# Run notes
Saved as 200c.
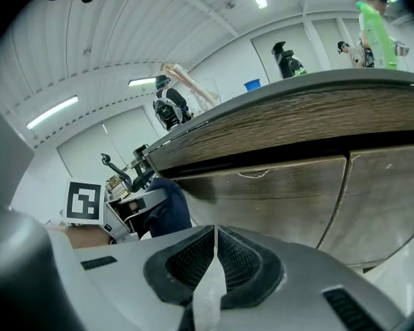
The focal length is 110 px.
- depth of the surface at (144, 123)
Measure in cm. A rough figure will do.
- 424 cm, roughly.
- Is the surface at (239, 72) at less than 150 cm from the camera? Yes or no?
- no
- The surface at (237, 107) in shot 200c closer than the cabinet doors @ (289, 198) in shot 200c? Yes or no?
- yes
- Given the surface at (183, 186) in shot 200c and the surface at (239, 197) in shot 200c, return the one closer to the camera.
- The surface at (239, 197) in shot 200c, I think.
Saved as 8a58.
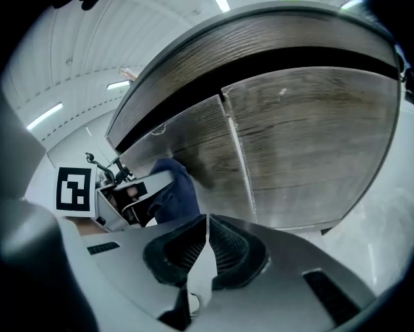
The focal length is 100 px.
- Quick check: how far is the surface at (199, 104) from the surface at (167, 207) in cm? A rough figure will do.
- About 18 cm.
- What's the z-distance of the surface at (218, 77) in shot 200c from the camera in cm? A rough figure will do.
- About 302 cm.
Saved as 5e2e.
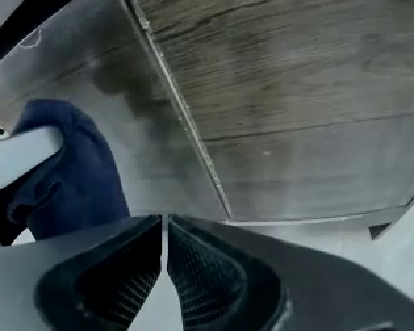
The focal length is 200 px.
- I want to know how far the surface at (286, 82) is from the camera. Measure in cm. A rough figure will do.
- It's about 17 cm away.
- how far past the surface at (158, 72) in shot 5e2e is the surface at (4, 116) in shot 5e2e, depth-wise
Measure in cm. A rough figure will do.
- by 7 cm
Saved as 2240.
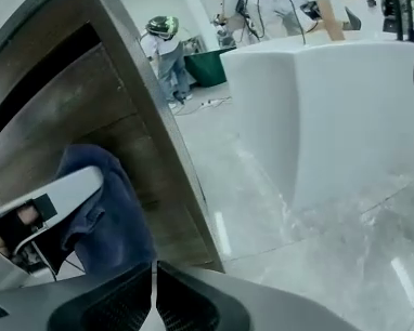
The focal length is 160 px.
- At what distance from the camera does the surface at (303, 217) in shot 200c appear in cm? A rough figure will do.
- 14 cm.
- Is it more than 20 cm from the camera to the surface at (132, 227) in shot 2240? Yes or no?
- no
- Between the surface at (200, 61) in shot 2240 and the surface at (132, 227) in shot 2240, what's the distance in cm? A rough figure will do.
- 303 cm or so.
